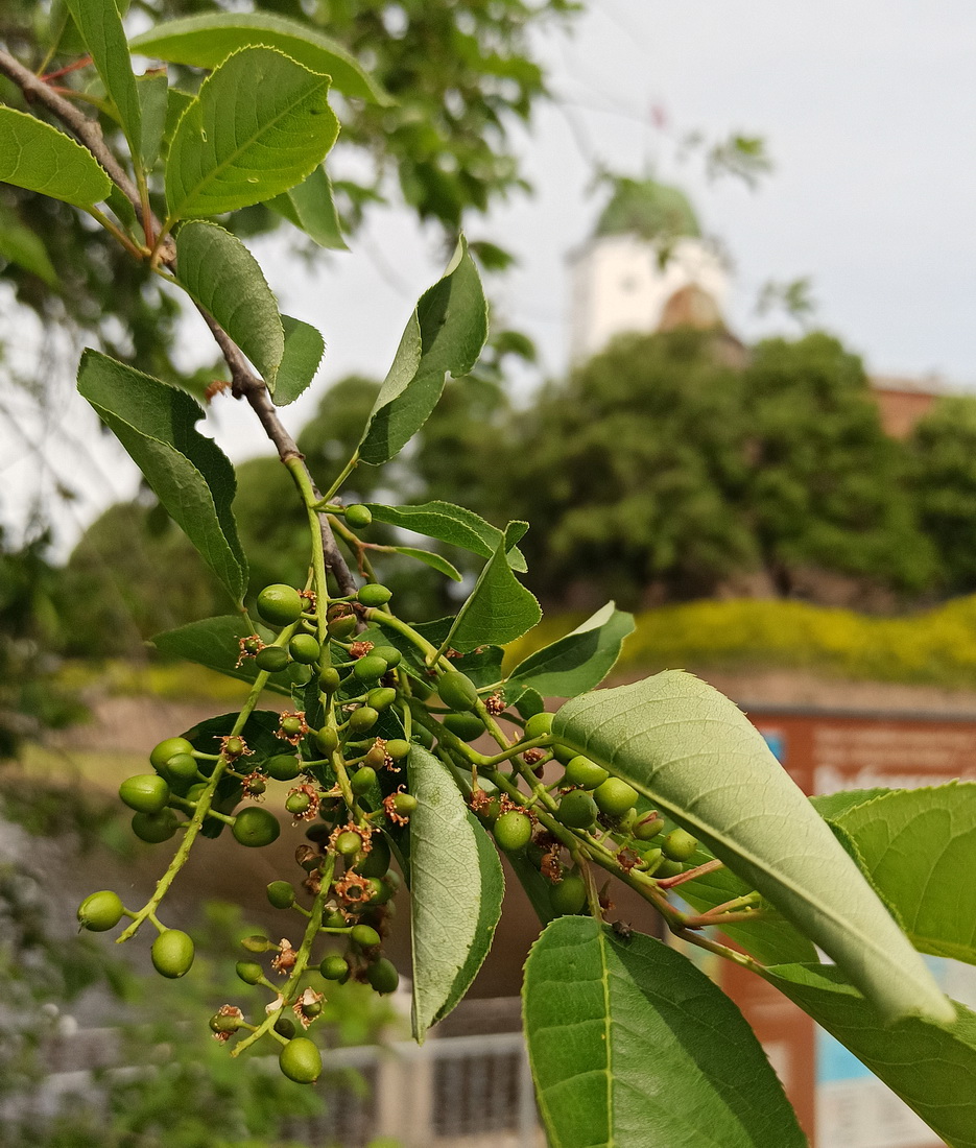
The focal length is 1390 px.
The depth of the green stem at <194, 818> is 23 centimetres.
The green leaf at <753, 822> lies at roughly 19 centimetres from the camera.
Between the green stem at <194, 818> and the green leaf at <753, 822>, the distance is 9 centimetres.
